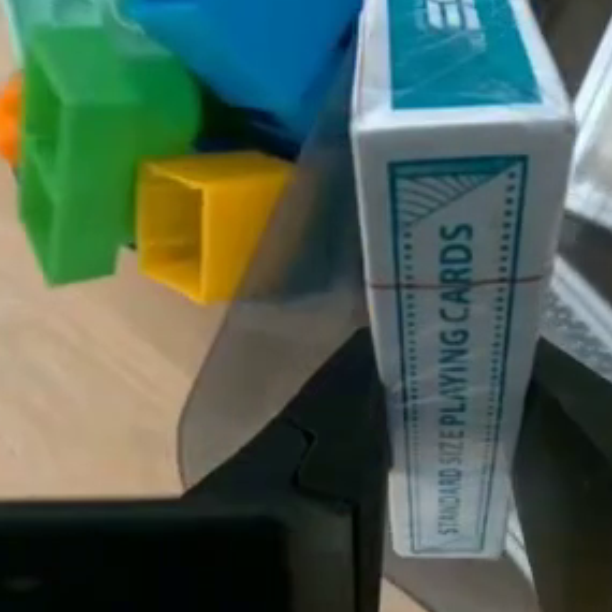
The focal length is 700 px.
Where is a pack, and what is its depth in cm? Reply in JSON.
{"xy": [449, 409], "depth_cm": 8.2}
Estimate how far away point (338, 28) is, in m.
0.183
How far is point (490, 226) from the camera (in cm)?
6.3
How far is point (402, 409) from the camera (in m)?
0.082
